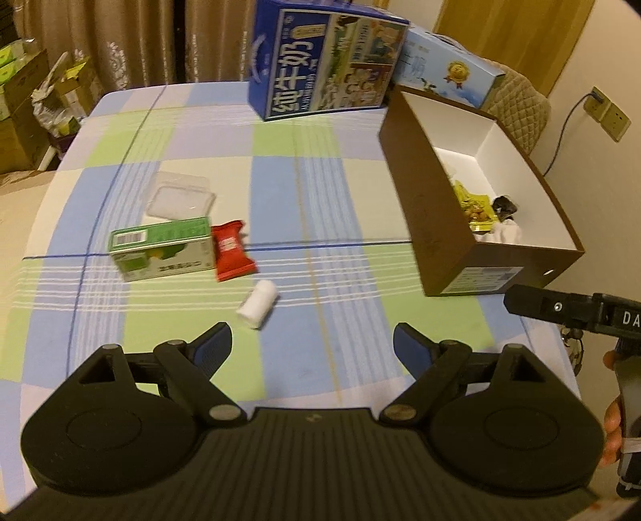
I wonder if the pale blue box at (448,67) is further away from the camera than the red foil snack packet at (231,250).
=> Yes
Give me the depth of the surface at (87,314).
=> Around 264 mm
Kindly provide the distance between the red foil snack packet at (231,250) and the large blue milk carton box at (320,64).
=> Around 366 mm
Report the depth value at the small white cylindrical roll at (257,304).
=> Around 290 mm
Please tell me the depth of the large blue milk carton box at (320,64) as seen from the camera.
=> Around 450 mm
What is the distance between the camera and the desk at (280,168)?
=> Around 440 mm
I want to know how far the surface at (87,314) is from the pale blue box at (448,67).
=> Around 721 mm
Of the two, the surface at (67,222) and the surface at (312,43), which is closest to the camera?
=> The surface at (67,222)
